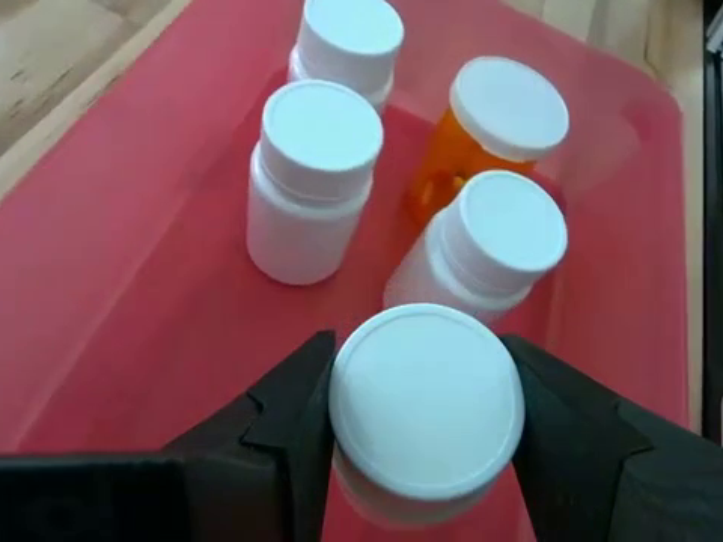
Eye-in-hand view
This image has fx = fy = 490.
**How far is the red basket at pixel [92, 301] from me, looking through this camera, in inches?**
6.9 inches

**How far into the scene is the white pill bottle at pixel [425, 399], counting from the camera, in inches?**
3.4 inches

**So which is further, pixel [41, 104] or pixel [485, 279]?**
pixel [41, 104]

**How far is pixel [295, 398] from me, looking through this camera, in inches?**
2.9 inches

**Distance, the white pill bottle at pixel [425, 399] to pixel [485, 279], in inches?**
2.7 inches

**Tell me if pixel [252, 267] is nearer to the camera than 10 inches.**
yep

